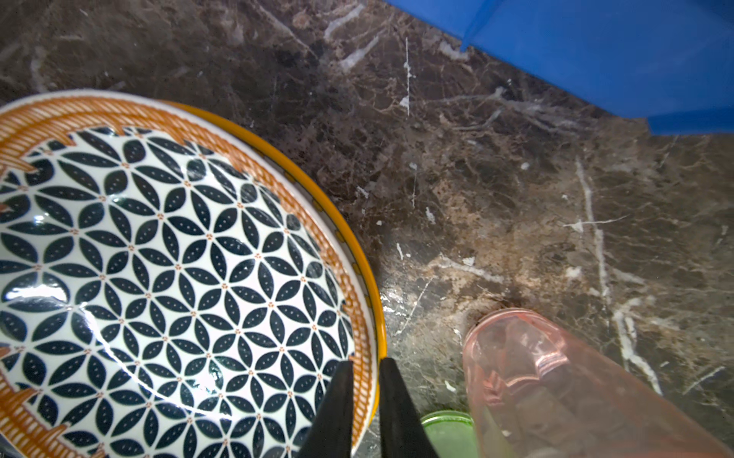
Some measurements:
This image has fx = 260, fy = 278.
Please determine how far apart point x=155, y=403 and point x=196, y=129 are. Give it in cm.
Best guess: 16.4 centimeters.
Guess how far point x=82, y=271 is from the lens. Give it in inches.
5.6 inches or so.
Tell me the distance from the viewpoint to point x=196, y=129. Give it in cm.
Estimated at 9.8 centimeters.
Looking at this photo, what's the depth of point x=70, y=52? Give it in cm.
Maybe 14.4 centimeters.
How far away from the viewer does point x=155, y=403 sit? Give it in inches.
Approximately 6.2 inches.
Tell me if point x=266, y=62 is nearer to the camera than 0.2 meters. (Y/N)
Y
